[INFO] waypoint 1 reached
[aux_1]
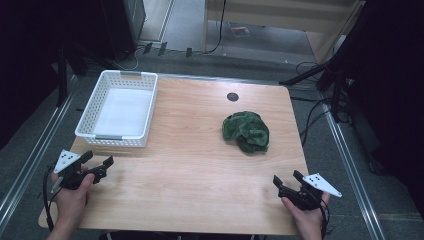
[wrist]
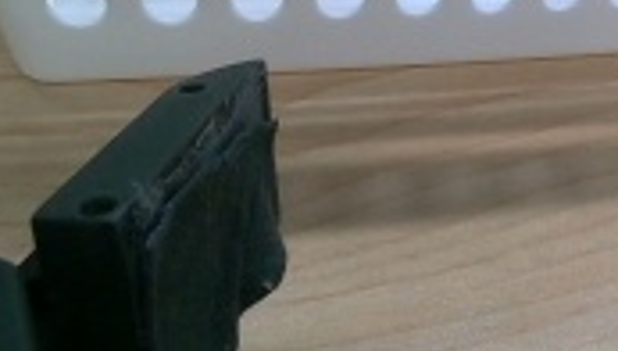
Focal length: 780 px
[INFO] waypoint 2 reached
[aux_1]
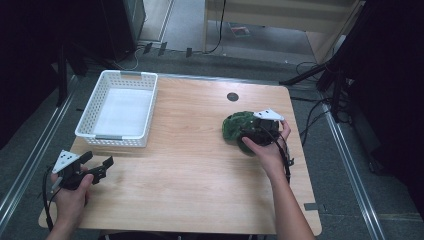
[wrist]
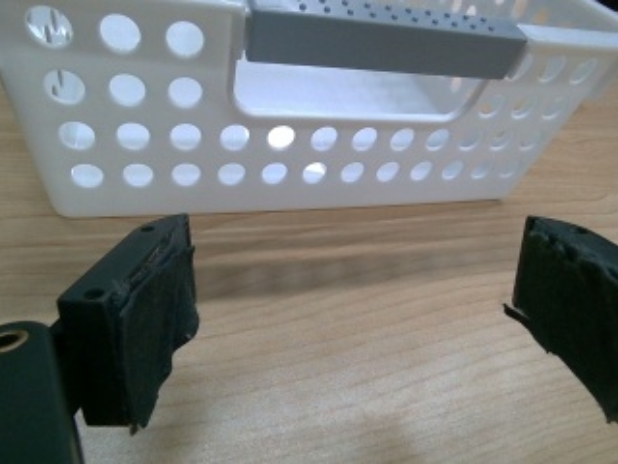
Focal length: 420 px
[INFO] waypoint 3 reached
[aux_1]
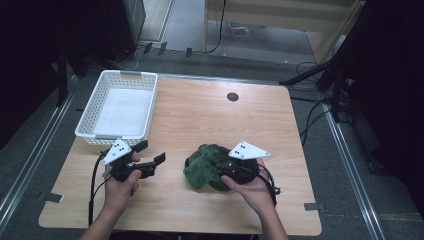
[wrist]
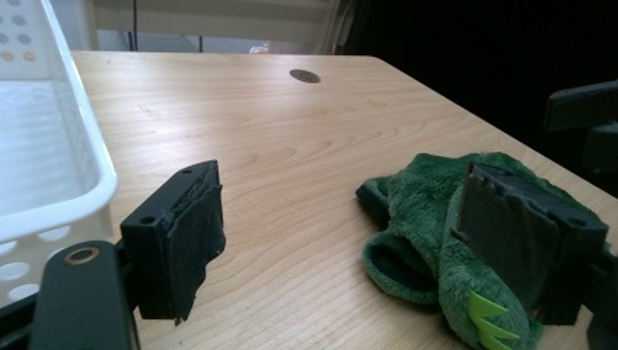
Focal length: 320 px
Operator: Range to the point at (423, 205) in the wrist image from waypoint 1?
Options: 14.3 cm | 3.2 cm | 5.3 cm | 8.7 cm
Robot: 14.3 cm
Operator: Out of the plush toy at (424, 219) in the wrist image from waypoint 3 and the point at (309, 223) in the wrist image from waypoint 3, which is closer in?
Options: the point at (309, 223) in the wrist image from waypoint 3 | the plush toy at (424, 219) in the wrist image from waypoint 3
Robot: the plush toy at (424, 219) in the wrist image from waypoint 3
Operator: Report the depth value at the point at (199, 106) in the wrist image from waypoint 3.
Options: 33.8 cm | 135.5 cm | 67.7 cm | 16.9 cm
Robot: 33.8 cm
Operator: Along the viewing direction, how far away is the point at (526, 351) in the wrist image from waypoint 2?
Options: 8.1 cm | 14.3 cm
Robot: 14.3 cm
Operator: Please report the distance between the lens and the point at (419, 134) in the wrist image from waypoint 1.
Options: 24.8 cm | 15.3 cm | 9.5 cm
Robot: 15.3 cm
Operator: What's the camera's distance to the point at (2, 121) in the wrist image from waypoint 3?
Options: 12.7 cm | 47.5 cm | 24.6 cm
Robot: 24.6 cm
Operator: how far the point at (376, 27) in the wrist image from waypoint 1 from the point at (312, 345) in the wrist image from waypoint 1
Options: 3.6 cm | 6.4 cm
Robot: 6.4 cm
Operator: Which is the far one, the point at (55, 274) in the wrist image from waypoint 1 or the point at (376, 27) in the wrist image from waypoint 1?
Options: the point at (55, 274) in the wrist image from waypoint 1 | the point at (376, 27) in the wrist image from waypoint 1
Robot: the point at (376, 27) in the wrist image from waypoint 1
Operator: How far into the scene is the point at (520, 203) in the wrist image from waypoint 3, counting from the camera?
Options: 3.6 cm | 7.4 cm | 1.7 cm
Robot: 7.4 cm
